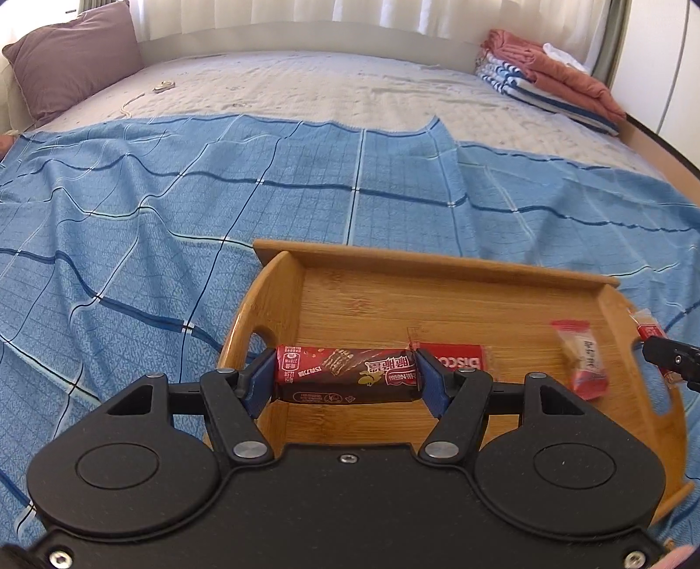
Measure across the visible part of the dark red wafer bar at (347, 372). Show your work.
Actual size ≈ 2.4 cm
Opposite edges: (347, 405), (348, 349)
Size in the image = sqrt((348 - 347)^2 + (405 - 349)^2) = 56 px
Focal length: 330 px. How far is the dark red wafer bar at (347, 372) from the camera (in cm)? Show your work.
Distance = focal length * actual size / size in the image = 330 * 2.4 / 56 = 14.1 cm
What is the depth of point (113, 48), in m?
0.79
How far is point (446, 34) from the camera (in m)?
1.01
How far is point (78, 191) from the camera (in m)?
0.32
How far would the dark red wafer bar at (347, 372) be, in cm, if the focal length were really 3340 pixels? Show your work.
Distance = focal length * actual size / size in the image = 3340 * 2.4 / 56 = 143.1 cm
